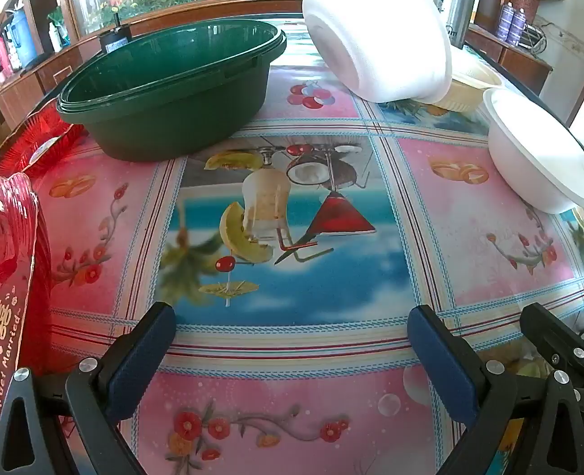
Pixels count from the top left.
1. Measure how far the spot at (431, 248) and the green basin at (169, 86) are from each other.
15.6 cm
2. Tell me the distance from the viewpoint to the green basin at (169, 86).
11.2 cm
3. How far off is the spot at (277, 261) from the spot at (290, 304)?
2.2 cm
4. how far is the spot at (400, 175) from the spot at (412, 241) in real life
4.8 cm
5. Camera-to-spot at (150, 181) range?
15.9 cm
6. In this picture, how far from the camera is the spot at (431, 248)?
13.2 cm
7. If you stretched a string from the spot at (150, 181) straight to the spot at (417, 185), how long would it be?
16.8 cm
